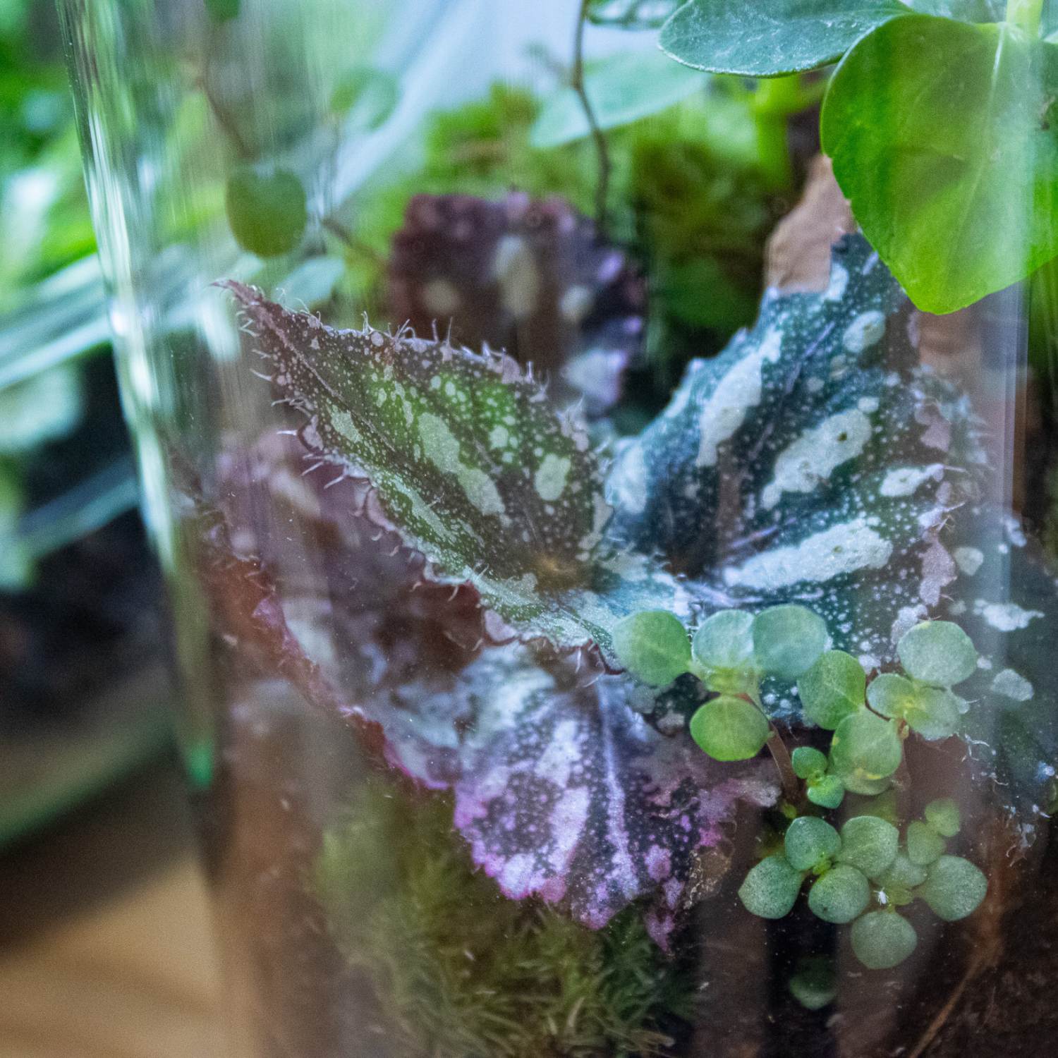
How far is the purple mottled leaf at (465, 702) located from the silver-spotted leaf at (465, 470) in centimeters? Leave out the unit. 2.2
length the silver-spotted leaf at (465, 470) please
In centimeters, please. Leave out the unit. 5.2
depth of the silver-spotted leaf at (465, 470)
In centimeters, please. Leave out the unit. 14.4
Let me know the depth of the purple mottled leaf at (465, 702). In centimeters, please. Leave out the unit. 14.2
